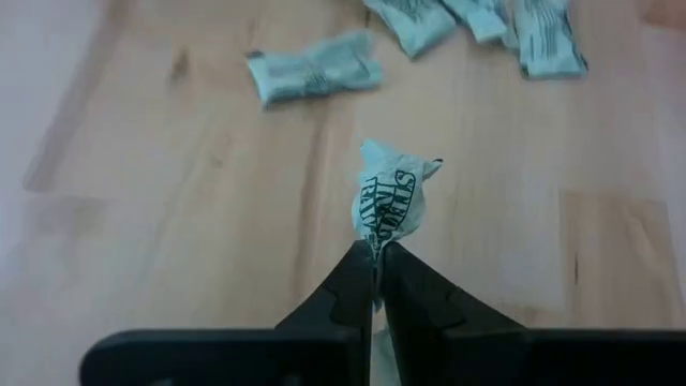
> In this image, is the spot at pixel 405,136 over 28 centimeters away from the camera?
No.
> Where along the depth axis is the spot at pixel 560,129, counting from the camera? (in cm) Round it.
Roughly 15 centimeters from the viewpoint.
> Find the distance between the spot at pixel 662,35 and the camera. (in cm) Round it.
Roughly 17 centimeters from the viewpoint.
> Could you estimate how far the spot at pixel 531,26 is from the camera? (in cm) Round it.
It's 16 centimeters away.
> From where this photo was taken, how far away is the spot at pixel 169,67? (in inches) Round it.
Approximately 6 inches.
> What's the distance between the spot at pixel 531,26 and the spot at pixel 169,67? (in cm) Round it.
They're about 17 centimeters apart.
